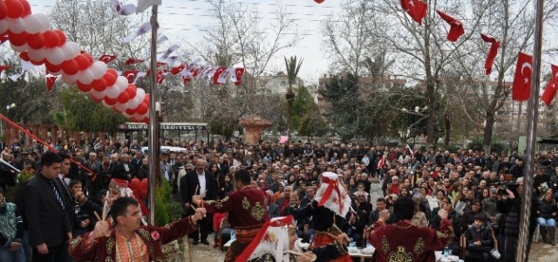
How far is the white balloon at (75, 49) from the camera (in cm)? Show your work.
Edges: (69, 41), (78, 55)
Physical size ≈ 23.3 cm
Size in the image = √((78 − 69)² + (55 − 41)²) = 17 px
Focal length ≈ 560 px
Depth = focal length × physical size ÷ size in the image = 560 × 23.3 ÷ 17 = 767.5 cm
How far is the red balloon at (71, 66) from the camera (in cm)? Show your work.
Edges: (62, 67), (78, 67)
Physical size ≈ 24.2 cm
Size in the image = 78 − 62 = 16 px
Depth = focal length × physical size ÷ size in the image = 560 × 24.2 ÷ 16 = 847.0 cm
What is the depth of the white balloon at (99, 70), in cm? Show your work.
Edges: (92, 72), (107, 66)
Physical size ≈ 24.9 cm
Size in the image = √((107 − 92)² + (72 − 66)²) = 16 px
Depth = focal length × physical size ÷ size in the image = 560 × 24.9 ÷ 16 = 871.5 cm
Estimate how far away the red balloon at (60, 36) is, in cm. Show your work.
Edges: (57, 29), (61, 46)
Physical size ≈ 23.8 cm
Size in the image = √((61 − 57)² + (46 − 29)²) = 17 px
Depth = focal length × physical size ÷ size in the image = 560 × 23.8 ÷ 17 = 784.0 cm
